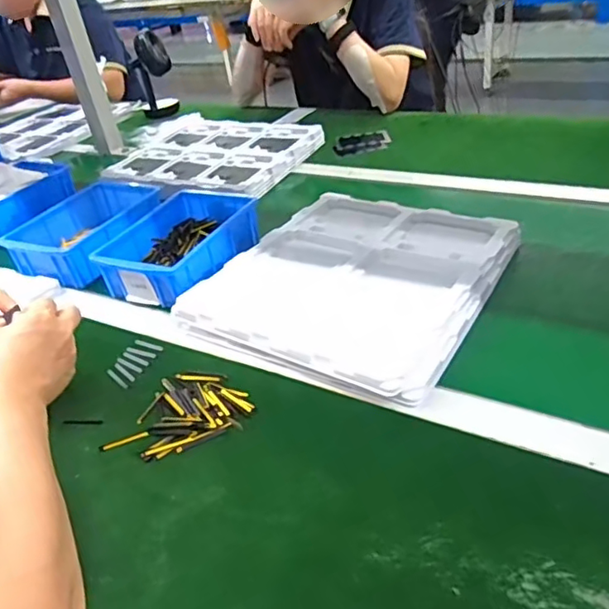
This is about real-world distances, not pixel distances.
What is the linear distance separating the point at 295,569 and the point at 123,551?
13.0 cm

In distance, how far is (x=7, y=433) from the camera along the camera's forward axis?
405mm

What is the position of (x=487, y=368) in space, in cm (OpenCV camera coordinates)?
(18.9, 6.6, 59.6)

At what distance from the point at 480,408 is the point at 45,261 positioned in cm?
55.4

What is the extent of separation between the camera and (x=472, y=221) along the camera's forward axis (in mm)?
713

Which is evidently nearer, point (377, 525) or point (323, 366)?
point (377, 525)

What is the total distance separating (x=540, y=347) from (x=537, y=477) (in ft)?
0.593

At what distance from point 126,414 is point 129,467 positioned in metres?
0.067

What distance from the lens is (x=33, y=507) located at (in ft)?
1.240

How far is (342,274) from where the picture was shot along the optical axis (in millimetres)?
653

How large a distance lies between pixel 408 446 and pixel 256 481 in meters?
0.126

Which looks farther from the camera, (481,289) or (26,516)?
(481,289)

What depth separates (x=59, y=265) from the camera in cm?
73.1

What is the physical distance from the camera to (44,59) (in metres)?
1.603

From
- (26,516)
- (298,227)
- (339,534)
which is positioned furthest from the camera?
(298,227)

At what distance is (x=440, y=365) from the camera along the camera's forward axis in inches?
20.91

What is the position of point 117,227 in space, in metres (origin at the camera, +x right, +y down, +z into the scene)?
(-0.252, -0.103, 0.779)

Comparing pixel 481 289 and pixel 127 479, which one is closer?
pixel 127 479

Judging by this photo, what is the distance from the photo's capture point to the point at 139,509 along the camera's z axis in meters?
0.451

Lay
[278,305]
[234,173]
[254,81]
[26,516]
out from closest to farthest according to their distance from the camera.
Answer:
[26,516], [278,305], [234,173], [254,81]

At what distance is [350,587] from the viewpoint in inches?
14.79

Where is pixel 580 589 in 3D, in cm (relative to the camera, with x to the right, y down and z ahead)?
(17.4, 18.0, 36.4)

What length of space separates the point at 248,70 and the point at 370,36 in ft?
0.881
